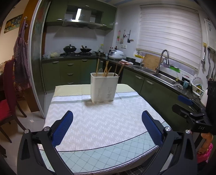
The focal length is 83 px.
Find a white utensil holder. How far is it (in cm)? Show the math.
Position in the image: (104, 87)
Edges: (90, 88), (116, 88)
Span in the image = 116 - 90 = 26 px
Real span ~ 13.9 cm
Distance from the camera = focal length * real span / span in the image = 83 * 13.9 / 26 = 44.4 cm
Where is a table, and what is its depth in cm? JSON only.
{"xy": [102, 125], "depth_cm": 32.7}
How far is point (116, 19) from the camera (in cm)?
169.0
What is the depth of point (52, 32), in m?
1.363
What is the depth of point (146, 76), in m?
0.941
